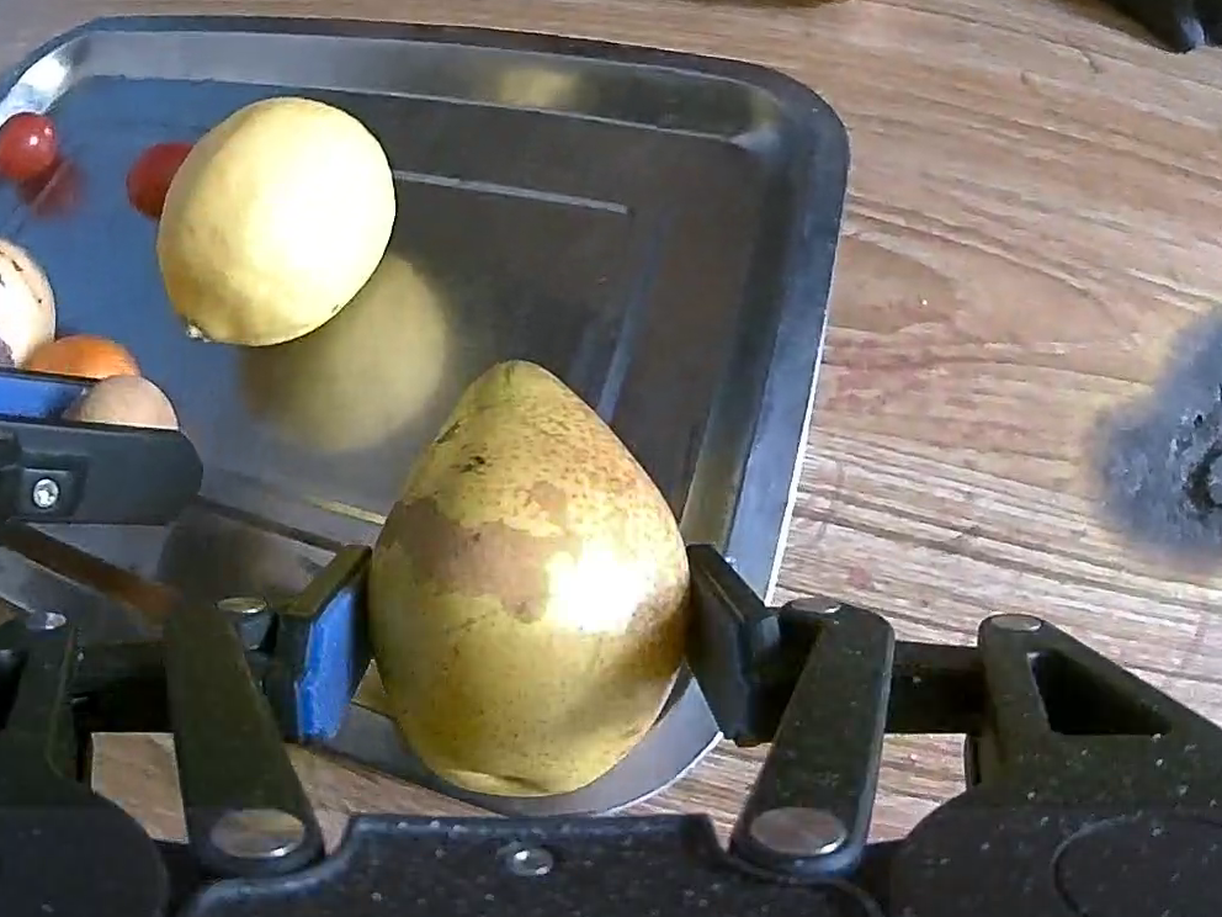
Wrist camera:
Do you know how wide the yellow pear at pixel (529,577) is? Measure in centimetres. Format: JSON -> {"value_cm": 5}
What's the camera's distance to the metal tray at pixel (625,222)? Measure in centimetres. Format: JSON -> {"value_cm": 24}
